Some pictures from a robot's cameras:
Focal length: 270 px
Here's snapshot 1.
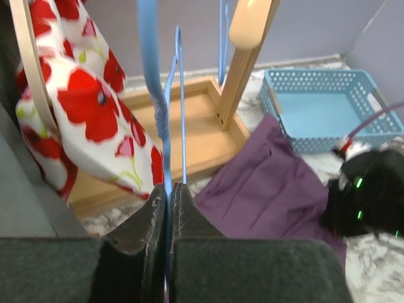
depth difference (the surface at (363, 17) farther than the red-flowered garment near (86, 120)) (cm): 63.4
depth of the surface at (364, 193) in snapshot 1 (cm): 36.3
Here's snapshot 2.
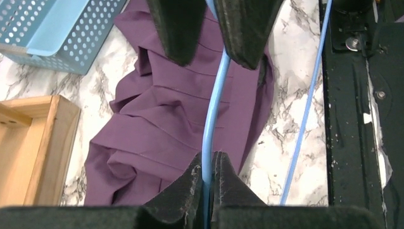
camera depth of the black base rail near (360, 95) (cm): 39.4
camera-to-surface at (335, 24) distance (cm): 44.7
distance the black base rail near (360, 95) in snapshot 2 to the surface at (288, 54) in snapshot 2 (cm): 13.4
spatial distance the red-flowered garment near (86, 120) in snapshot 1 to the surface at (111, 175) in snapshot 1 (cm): 5.5
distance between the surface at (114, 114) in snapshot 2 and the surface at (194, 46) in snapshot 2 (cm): 33.2
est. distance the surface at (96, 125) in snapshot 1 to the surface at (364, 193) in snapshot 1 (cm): 34.0
